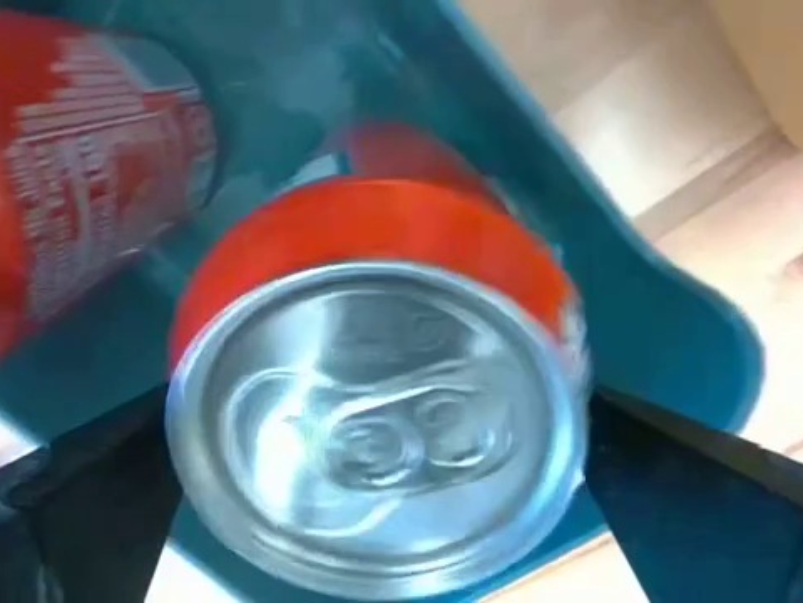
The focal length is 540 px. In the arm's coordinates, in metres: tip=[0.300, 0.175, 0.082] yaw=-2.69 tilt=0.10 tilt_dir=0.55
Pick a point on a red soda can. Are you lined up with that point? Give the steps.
Red soda can: pixel (380, 417)
Going straight down, the gripper lands at: (386, 401)
Error right in the image ≈ -0.002 m
Error up in the image ≈ 0.015 m (as if seen from straight overhead; perspective puts the point's pixel below the landing spot)
Image right, in the arm's axes = (cos(yaw), sin(yaw)) = (cos(-2.69), sin(-2.69)) = (-0.900, -0.436)
Image up, in the arm's axes = (-sin(yaw), cos(yaw)) = (0.436, -0.900)
Move = error right × image right + error up × image up = -0.002 × (-0.900, -0.436) + 0.015 × (0.436, -0.900) = (0.008, -0.013) m
Target = tip + move = (0.300, 0.175) + (0.008, -0.013) = (0.308, 0.162) m
Distance to move = √(0.008² + (-0.013)²) = 0.015 m
Lined up (within 0.02 m)? 0.015 < 0.02, so yes
